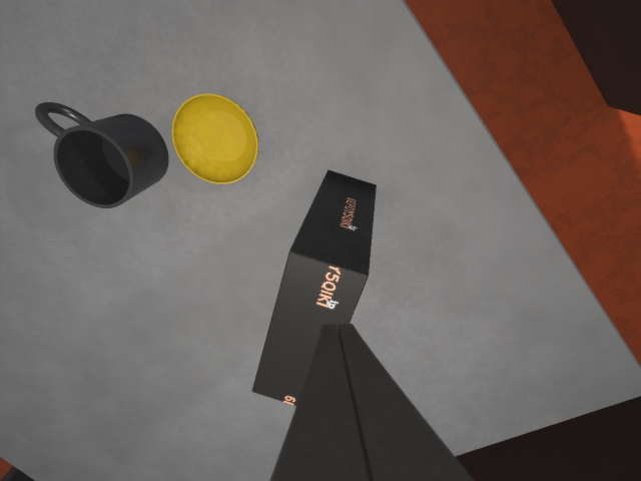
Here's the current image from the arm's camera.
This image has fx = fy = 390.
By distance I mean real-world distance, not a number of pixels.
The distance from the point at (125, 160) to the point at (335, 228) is 206 millimetres.
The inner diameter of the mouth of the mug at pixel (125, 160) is 70 millimetres.
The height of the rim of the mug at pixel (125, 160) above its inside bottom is 62 millimetres.
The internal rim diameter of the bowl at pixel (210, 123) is 82 millimetres.
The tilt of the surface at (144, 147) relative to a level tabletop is 90 degrees.
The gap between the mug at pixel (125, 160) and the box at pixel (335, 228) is 165 millimetres.
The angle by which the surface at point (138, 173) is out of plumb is 0 degrees.
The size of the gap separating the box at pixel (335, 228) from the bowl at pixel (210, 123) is 68 millimetres.
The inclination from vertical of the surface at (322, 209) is 0 degrees.
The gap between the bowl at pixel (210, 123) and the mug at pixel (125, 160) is 22 millimetres.
